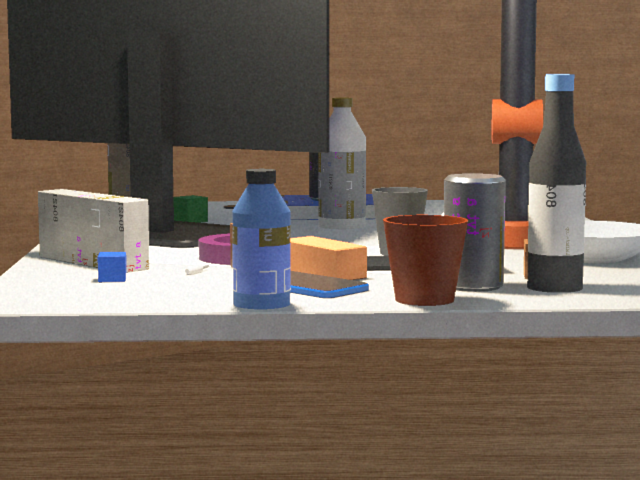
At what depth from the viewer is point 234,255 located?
1.349 meters

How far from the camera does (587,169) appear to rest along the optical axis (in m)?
5.895

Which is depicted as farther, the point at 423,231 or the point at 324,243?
the point at 324,243

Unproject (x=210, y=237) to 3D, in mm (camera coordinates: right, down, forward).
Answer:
(-137, -3, 1675)

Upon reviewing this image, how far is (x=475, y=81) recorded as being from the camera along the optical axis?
17.938 ft

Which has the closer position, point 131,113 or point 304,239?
point 304,239

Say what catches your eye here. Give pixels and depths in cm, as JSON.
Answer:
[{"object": "cup", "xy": [425, 257], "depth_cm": 134.1}]

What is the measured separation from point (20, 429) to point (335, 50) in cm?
197.3

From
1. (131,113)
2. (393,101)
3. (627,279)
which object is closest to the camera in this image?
(627,279)

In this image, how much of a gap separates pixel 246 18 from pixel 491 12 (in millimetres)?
3869

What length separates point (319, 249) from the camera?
4.946 ft

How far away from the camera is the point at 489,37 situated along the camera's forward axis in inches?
215.88

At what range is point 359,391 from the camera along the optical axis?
4275mm

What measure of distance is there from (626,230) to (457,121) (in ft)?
12.364

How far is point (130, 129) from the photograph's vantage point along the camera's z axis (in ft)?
6.002

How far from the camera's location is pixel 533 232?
4.713ft

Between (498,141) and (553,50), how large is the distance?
160.81 inches

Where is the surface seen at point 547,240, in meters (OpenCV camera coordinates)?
(0.242, 0.001, 1.424)
